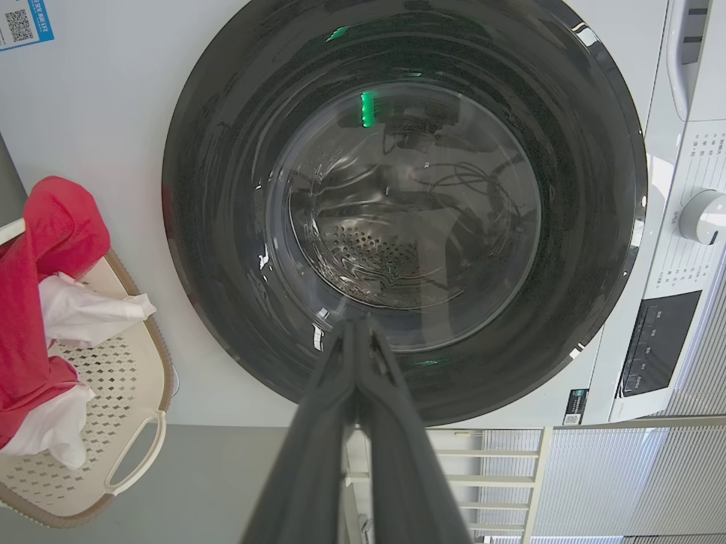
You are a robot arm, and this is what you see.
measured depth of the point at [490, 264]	15.9 inches
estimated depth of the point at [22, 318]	11.8 inches
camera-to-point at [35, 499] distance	13.5 inches
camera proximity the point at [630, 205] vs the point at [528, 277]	The point at [630, 205]
